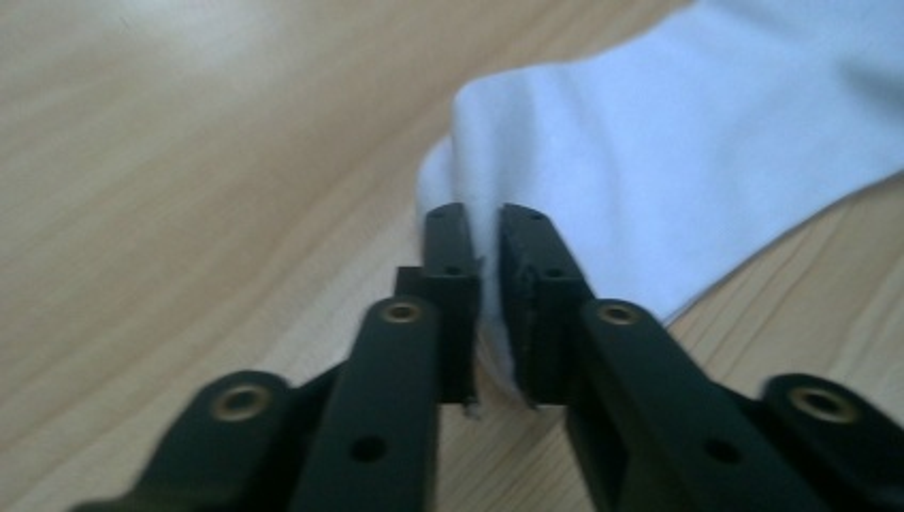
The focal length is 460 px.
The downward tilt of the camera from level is 68°.
